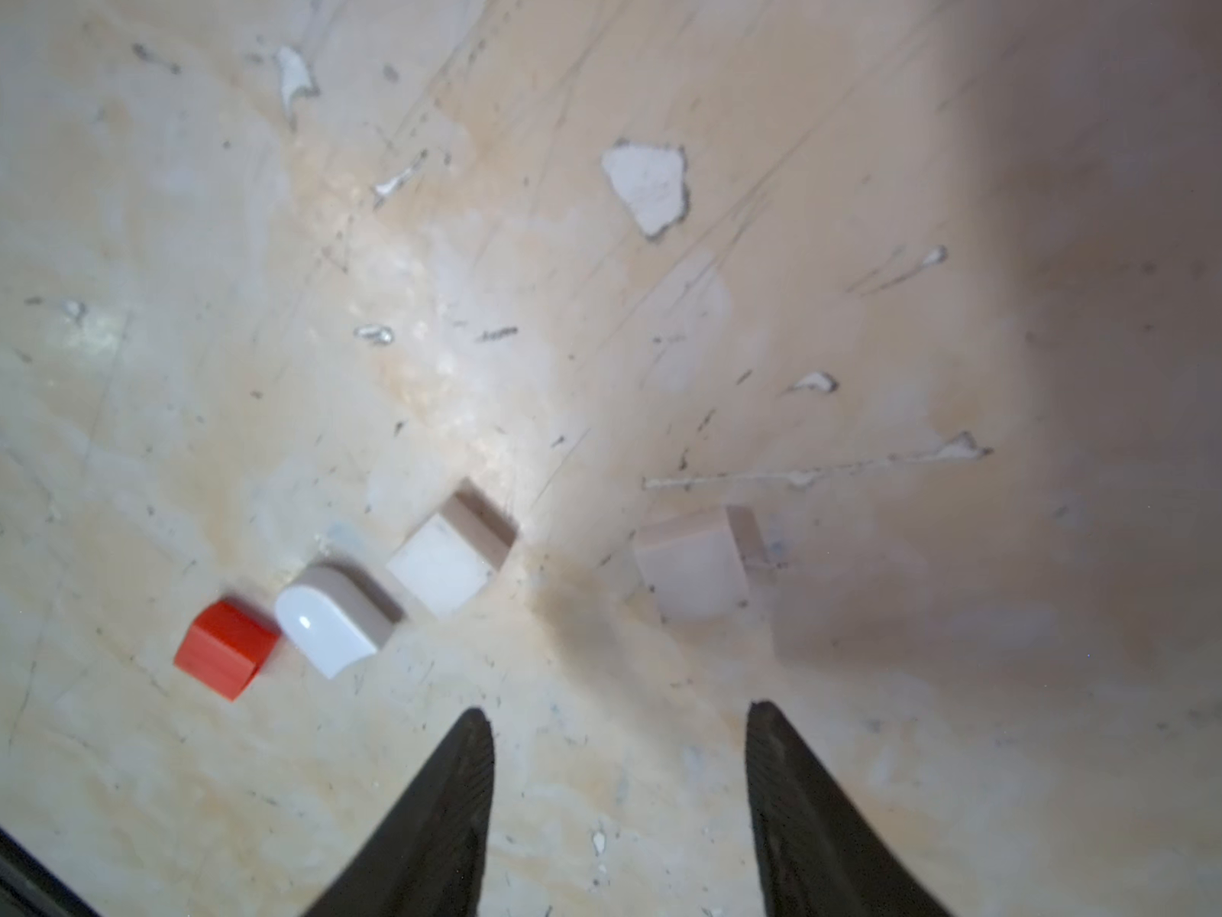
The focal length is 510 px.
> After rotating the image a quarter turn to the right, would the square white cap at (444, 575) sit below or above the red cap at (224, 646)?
below
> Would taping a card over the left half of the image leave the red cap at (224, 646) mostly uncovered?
no
